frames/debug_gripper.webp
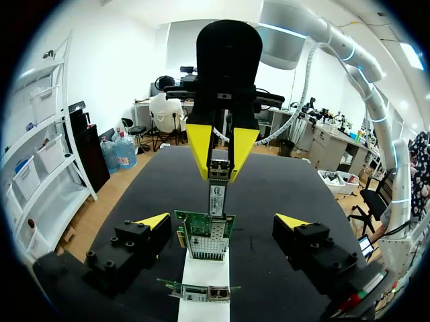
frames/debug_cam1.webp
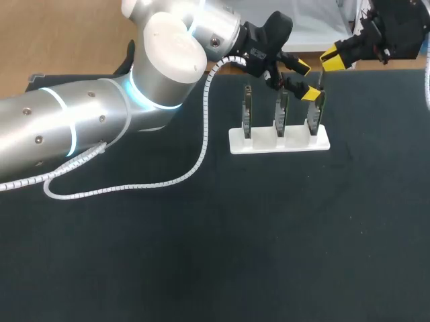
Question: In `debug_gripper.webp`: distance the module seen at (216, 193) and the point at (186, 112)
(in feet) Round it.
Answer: My estimate is 7 ft.

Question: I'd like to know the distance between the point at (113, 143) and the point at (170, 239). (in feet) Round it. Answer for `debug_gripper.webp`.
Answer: My estimate is 6 ft.

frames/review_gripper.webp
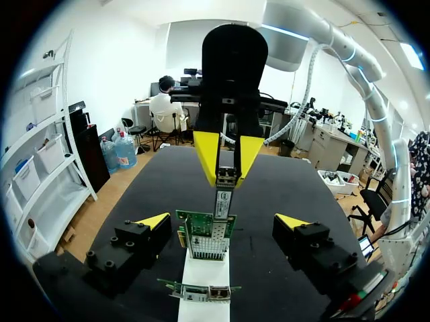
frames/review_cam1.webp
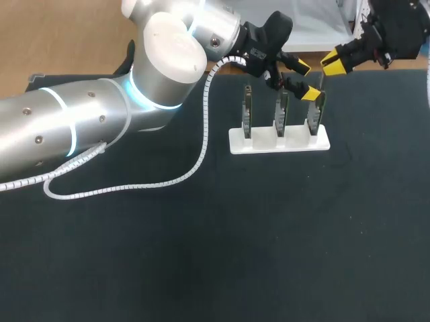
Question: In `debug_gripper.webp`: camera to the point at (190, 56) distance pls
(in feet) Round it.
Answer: Roughly 7 ft from the viewpoint.

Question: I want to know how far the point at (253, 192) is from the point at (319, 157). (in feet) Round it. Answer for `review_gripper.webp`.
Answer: Somewhere around 6 ft.

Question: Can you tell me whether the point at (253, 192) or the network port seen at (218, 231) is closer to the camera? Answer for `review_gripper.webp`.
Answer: The network port seen at (218, 231) is nearer.

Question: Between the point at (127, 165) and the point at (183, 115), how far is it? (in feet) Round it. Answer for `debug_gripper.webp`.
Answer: Best guess: 4 ft.

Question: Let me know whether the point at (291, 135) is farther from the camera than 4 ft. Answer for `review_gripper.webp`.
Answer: Yes.

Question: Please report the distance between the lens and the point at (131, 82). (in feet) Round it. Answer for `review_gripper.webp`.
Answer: It's about 6 ft away.

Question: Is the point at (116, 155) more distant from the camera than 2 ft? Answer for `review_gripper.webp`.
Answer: Yes.

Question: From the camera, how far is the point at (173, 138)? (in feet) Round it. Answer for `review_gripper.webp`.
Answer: I'd say 8 ft.

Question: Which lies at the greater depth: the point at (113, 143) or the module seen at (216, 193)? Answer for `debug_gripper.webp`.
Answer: The point at (113, 143) lies farther out.

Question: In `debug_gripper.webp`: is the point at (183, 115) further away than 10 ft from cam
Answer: No.

